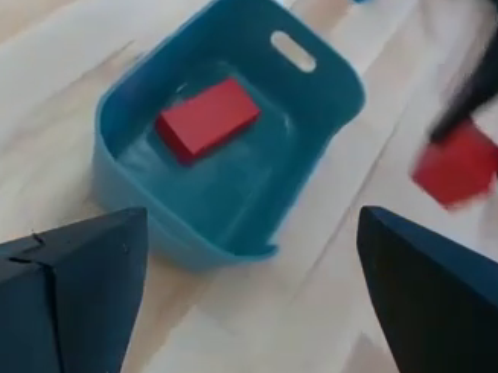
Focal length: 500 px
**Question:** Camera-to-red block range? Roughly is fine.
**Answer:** 11 inches or so.

